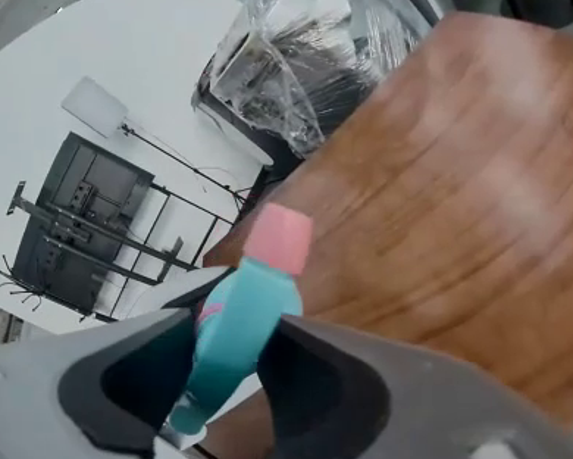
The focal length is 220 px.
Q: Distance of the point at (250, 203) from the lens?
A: 187.6 cm
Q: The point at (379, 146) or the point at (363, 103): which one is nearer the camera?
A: the point at (379, 146)
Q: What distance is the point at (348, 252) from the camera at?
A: 36.4 cm
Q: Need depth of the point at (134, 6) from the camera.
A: 101.2 cm
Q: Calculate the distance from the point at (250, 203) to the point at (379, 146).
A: 156.1 cm
